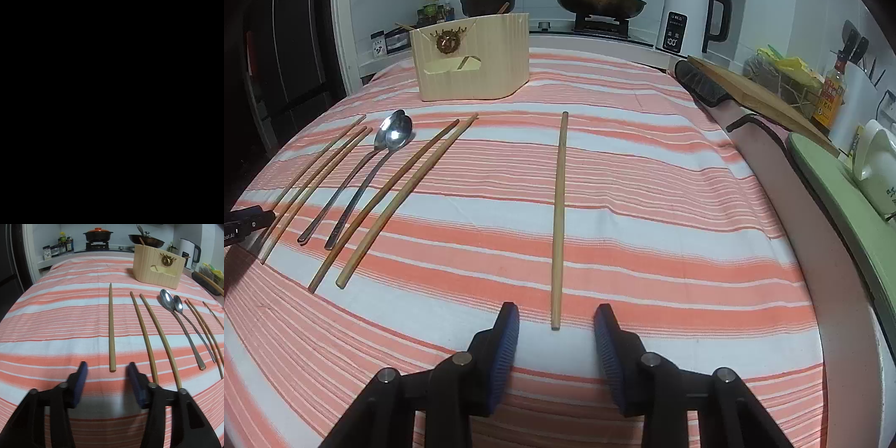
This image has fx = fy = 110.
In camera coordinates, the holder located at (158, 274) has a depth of 27 centimetres.
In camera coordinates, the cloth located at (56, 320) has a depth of 17 centimetres.
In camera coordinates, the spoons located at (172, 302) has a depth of 21 centimetres.
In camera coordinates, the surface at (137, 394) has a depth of 8 centimetres.
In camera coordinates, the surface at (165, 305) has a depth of 21 centimetres.
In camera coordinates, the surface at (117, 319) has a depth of 18 centimetres.
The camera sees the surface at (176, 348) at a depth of 14 centimetres.
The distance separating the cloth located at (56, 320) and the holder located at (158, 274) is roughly 31 centimetres.
